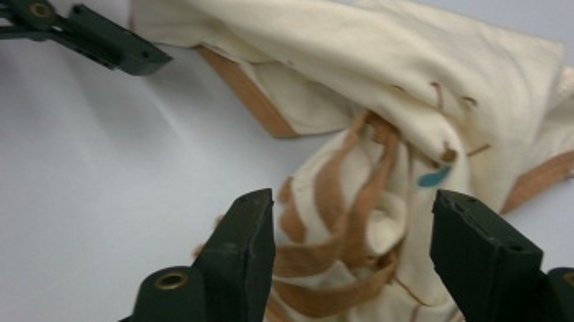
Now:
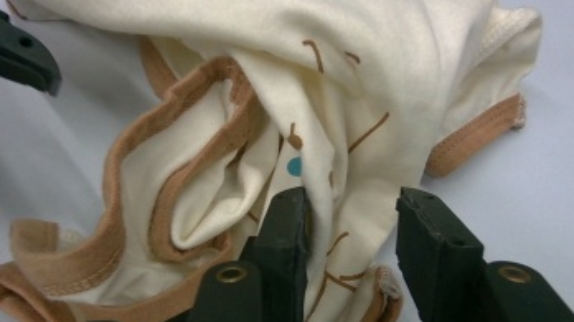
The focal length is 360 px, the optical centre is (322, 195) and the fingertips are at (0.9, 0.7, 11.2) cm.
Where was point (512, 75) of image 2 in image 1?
[572, 130]
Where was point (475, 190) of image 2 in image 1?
[530, 229]
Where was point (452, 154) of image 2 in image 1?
[514, 195]
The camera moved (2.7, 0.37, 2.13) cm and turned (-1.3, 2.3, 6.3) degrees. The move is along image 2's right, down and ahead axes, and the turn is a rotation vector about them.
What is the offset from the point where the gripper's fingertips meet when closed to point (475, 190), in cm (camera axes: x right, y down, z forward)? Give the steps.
Match in image 1: (530, 229)
Lens distortion: small
With the camera's turn undone = (530, 229) rotated by (1.3, -2.3, -6.3) degrees = (513, 198)
Disparity in x = 513 - 475 = 38 px
Pixels from centre = 513 - 322 = 191 px
Depth = (focal length × move right - pixels from centre × move ahead) / disparity = (360 × 2.7 - 191 × 2.13) / 38 = (972 - 406.83) / 38 = 565.17 / 38 = 14.9 cm
Right of the camera = (x - centre x) × depth / focal length = (475 - 322) × 14.9 / 360 = 6.3 cm
Down from the camera = (y - centre y) × depth / focal length = (190 - 195) × 14.9 / 360 = -0.2 cm
Offset = (right, down, depth) - fingertips = (6.3, -0.2, 14.9) - (0.9, 0.7, 11.2) = (5.4, -0.9, 3.7) cm
Is that point where the fingertips would close? no
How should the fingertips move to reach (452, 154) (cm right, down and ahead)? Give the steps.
Match in image 1: (514, 195)
Lens distortion: small
With the camera's turn undone = (514, 195) rotated by (1.3, -2.3, -6.3) degrees = (494, 167)
Disparity in x = 494 - 452 = 42 px
Pixels from centre = 494 - 322 = 172 px
Depth = (focal length × move right - pixels from centre × move ahead) / disparity = (360 × 2.7 - 172 × 2.13) / 42 = (972 - 366.36) / 42 = 605.64 / 42 = 14.4 cm
Right of the camera = (x - centre x) × depth / focal length = (452 - 322) × 14.4 / 360 = 5.2 cm
Down from the camera = (y - centre y) × depth / focal length = (154 - 195) × 14.4 / 360 = -1.6 cm
Offset = (right, down, depth) - fingertips = (5.2, -1.6, 14.4) - (0.9, 0.7, 11.2) = (4.3, -2.3, 3.2) cm
Is that point where the fingertips would close? no
